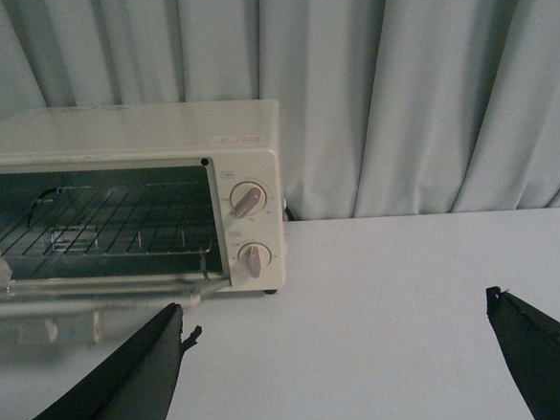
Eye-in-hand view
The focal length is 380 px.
How far away does pixel (147, 80) sit from the point where this was shot?
[A] 240 millimetres
[B] 518 millimetres
[C] 51 millimetres
[D] 111 millimetres
Answer: B
What's the length of the vector from pixel (147, 80) to pixel (386, 66)?
[A] 76 millimetres
[B] 637 millimetres
[C] 155 millimetres
[D] 314 millimetres
Answer: D
Could you work out the distance between pixel (327, 11) and pixel (19, 103)?
[A] 431 millimetres
[B] 303 millimetres
[C] 612 millimetres
Answer: A
Which one is closer to the lens, pixel (529, 203) or pixel (219, 67), in this image?
[A] pixel (219, 67)
[B] pixel (529, 203)
Answer: A
Checking: how far is pixel (19, 103) from my camera right now?
[A] 259 millimetres
[B] 532 millimetres
Answer: B
what depth is pixel (236, 49) at
[A] 349 millimetres
[B] 243 millimetres
[C] 501 millimetres
[D] 169 millimetres
Answer: C
Given 200 millimetres, is pixel (386, 66) nearer the camera than that?
[A] No
[B] Yes
Answer: A
